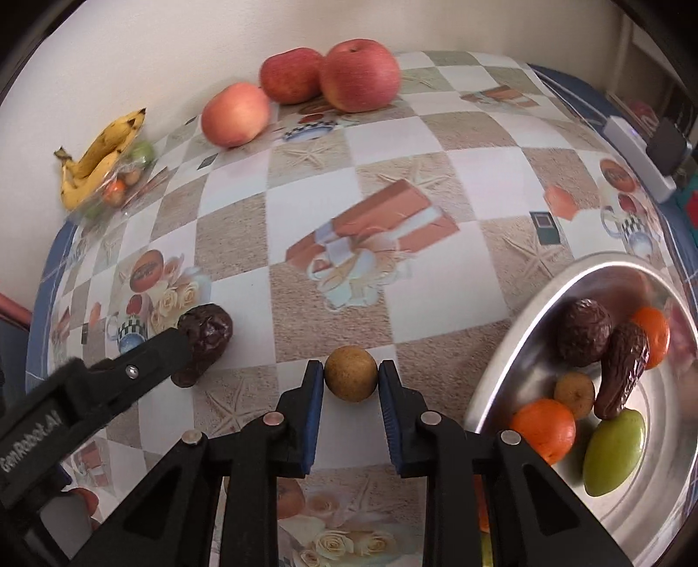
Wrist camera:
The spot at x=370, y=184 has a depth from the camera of 6.5 inches.
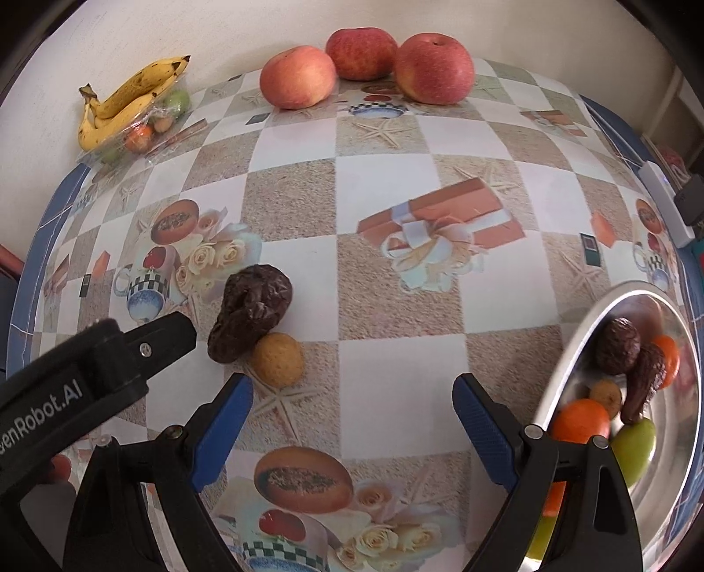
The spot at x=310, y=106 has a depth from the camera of 8.1 inches.
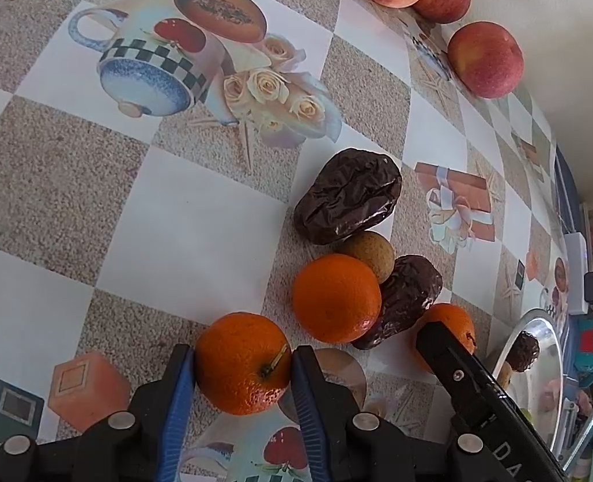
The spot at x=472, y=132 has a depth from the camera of 10.5 inches.
